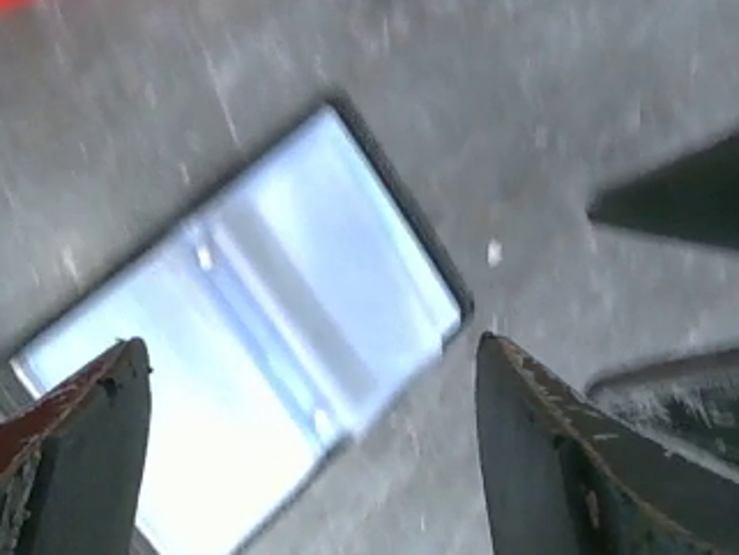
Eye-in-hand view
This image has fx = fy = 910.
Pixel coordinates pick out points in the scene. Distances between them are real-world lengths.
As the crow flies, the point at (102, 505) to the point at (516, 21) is 31 centimetres.
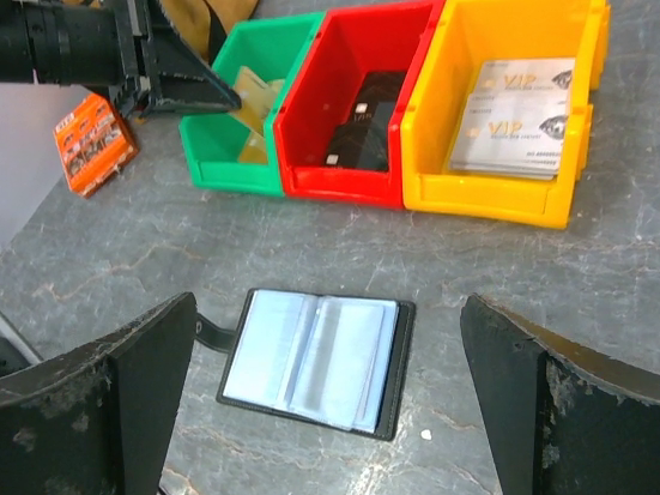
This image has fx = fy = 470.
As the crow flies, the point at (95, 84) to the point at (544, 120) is 35 centimetres.
